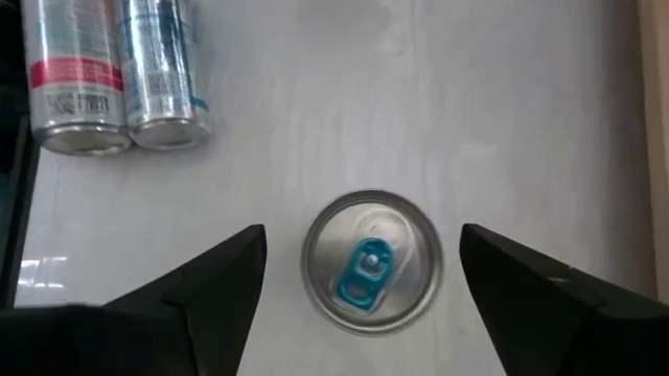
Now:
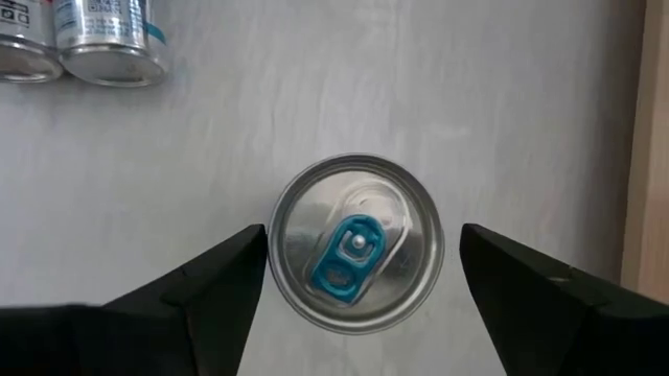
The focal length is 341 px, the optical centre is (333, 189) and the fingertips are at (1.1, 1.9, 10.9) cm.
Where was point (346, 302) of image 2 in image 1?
[365, 310]
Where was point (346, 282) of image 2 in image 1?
[364, 294]
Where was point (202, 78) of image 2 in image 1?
[238, 133]
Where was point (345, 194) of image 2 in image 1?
[359, 222]
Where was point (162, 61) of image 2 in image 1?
[206, 124]
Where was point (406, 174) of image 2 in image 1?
[407, 203]
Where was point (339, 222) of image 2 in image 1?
[355, 245]
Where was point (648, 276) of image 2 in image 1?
out of view
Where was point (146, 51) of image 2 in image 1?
[194, 119]
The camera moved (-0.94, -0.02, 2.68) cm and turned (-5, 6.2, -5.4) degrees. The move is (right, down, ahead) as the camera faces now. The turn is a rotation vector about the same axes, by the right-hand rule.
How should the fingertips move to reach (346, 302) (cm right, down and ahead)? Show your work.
Same point in image 1: (365, 310)
Lens distortion: small
Corrected for the turn = (365, 310) rotated by (5, -6.2, 5.4) degrees = (318, 278)
Parallax in x = 318 - 346 = -28 px
Pixels from centre = 318 - 333 = -15 px
Depth = (focal length × move right - pixels from centre × move ahead) / parallax = (341 × (-0.94) - (-15) × 2.68) / (-28) = (-320.54 - (-40.2)) / (-28) = -280.34 / (-28) = 10.0 cm
Right of the camera = (x - centre x) × depth / focal length = (346 - 333) × 10.0 / 341 = 0.4 cm
Down from the camera = (y - centre y) × depth / focal length = (302 - 189) × 10.0 / 341 = 3.3 cm
Offset = (right, down, depth) - fingertips = (0.4, 3.3, 10.0) - (1.1, 1.9, 10.9) = (-0.7, 1.4, -0.9) cm
Between the fingers? maybe
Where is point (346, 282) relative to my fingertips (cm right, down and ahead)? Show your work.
Same point in image 1: (364, 294)
Lens distortion: small
Corrected for the turn = (364, 294) rotated by (5, -6.2, 5.4) degrees = (318, 263)
Parallax in x = 318 - 346 = -28 px
Pixels from centre = 318 - 333 = -15 px
Depth = (focal length × move right - pixels from centre × move ahead) / parallax = (341 × (-0.94) - (-15) × 2.68) / (-28) = (-320.54 - (-40.2)) / (-28) = -280.34 / (-28) = 10.0 cm
Right of the camera = (x - centre x) × depth / focal length = (346 - 333) × 10.0 / 341 = 0.4 cm
Down from the camera = (y - centre y) × depth / focal length = (282 - 189) × 10.0 / 341 = 2.7 cm
Offset = (right, down, depth) - fingertips = (0.4, 2.7, 10.0) - (1.1, 1.9, 10.9) = (-0.7, 0.8, -0.9) cm
Between the fingers? yes
